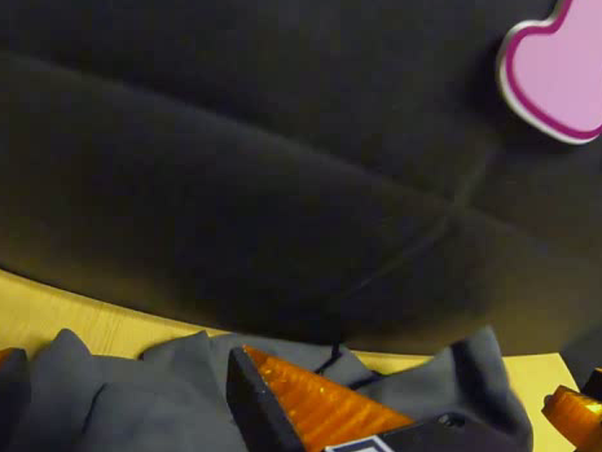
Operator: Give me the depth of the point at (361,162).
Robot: The point at (361,162) sits about 22.2 cm away.
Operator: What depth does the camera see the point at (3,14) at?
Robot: About 12.5 cm.
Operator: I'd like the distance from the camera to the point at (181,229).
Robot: About 25.2 cm.
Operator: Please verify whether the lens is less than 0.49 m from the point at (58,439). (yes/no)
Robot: yes
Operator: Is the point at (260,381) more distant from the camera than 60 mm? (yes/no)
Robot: yes
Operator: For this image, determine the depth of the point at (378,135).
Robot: 20.9 cm, roughly.
